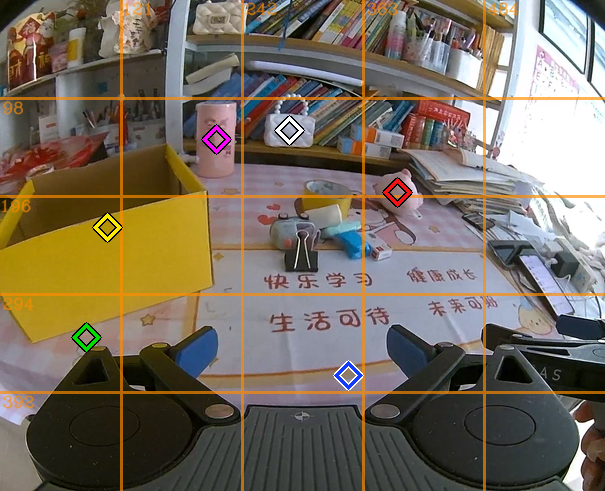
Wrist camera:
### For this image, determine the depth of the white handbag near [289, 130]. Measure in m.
0.640

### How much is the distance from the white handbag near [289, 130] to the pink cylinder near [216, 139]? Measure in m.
0.206

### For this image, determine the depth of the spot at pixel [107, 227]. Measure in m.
0.193

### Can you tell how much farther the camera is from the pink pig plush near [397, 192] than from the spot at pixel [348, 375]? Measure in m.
0.248

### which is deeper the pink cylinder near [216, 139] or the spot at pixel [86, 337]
pink cylinder near [216, 139]

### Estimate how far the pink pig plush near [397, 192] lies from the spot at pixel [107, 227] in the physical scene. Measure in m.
0.458

